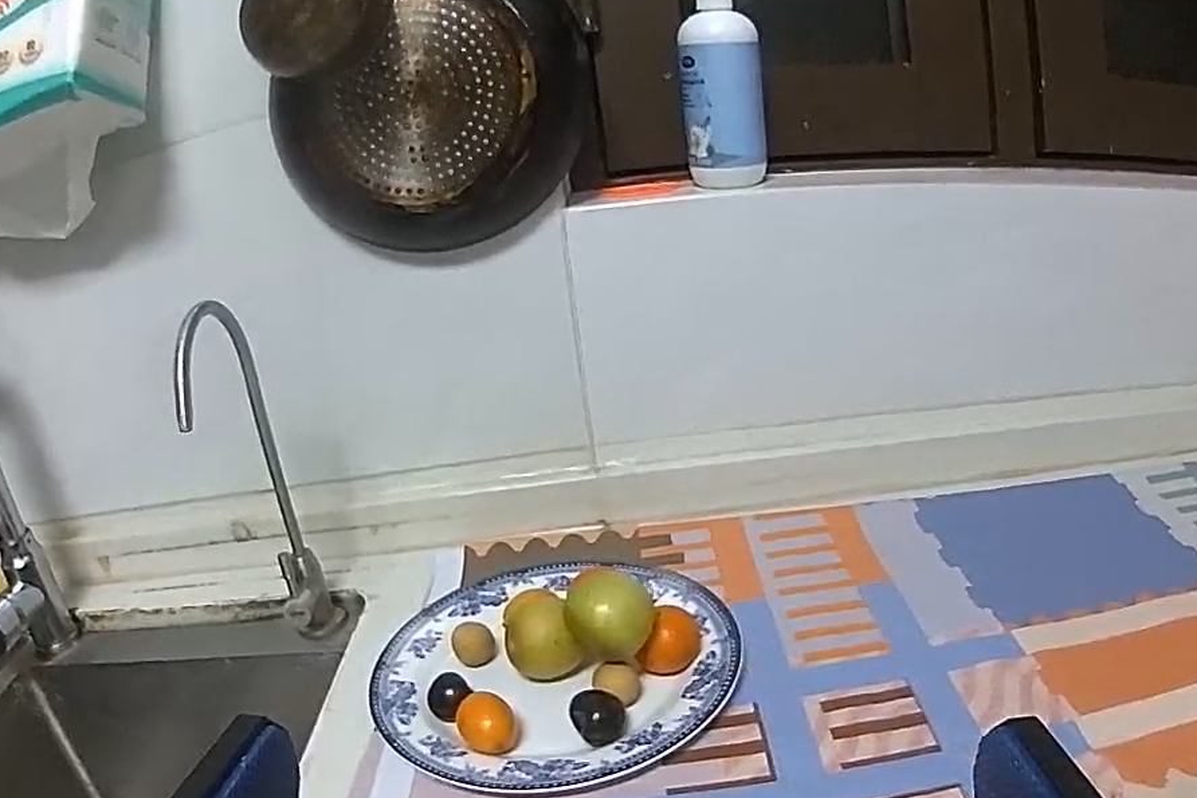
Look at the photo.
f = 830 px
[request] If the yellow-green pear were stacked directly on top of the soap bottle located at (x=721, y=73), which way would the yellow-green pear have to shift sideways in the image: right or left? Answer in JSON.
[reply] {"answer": "right"}
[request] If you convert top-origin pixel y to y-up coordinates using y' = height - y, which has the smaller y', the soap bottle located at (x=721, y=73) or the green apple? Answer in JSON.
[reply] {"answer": "the green apple"}
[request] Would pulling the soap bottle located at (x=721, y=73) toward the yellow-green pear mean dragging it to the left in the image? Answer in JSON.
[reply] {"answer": "yes"}
